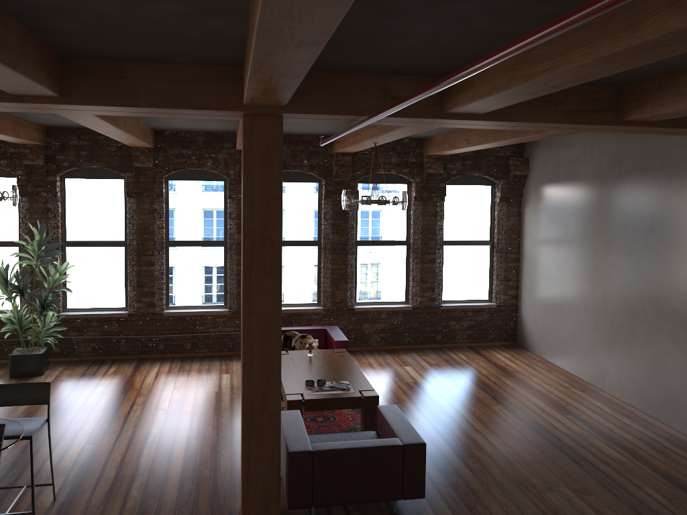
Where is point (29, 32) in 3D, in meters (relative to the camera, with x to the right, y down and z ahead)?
(-1.73, -1.09, 3.28)

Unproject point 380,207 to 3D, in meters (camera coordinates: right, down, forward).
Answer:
(0.42, -0.26, 6.87)

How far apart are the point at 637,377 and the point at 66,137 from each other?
26.9 ft

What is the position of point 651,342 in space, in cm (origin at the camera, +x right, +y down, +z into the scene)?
(354, 130, 685)

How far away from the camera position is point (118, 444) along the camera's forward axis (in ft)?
19.3

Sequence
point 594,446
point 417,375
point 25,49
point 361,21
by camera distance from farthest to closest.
point 417,375
point 594,446
point 25,49
point 361,21

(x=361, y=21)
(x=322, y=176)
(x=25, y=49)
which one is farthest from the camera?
(x=322, y=176)

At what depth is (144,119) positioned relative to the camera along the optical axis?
24.3ft

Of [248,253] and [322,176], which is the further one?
[322,176]

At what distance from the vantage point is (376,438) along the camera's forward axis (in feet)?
17.2

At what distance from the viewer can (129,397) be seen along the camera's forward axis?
7.22 m

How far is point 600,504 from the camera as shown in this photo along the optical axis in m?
4.87

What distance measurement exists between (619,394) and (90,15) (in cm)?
718

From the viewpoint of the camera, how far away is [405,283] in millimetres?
9790

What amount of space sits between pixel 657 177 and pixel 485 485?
399 centimetres

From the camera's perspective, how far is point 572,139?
8.42 meters

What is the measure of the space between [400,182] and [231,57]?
6.05 m

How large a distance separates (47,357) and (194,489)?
4.35 meters

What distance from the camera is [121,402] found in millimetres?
7058

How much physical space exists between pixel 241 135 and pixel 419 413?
3.73m

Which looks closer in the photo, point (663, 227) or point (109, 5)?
point (109, 5)

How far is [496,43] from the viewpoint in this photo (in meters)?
3.41

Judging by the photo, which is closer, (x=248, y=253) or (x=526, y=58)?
(x=526, y=58)
